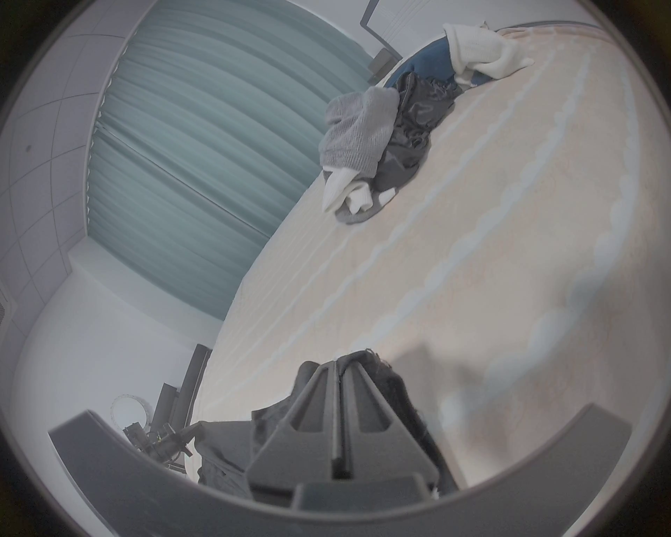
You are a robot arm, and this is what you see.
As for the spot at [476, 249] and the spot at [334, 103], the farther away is the spot at [334, 103].
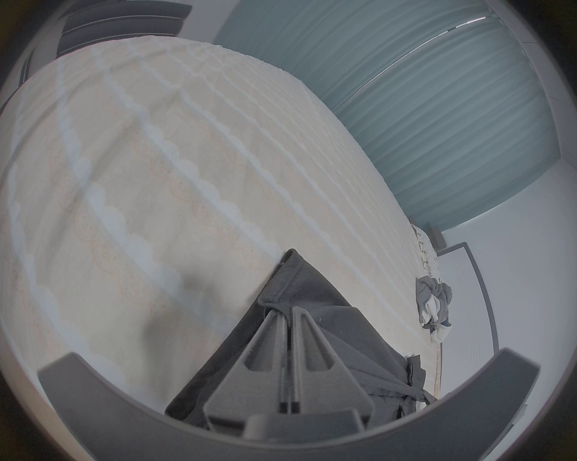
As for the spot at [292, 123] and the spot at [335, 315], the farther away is the spot at [292, 123].
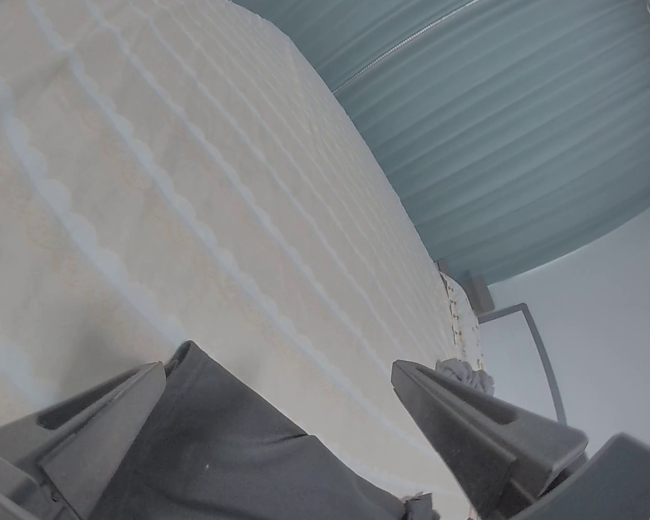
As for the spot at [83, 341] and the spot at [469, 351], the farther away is the spot at [469, 351].
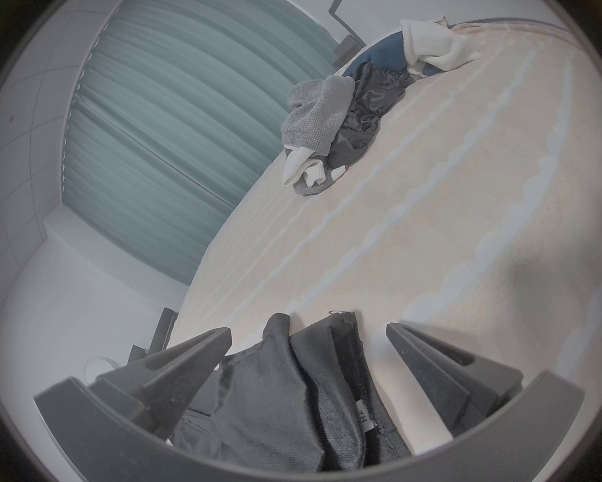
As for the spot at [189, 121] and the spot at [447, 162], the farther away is the spot at [189, 121].
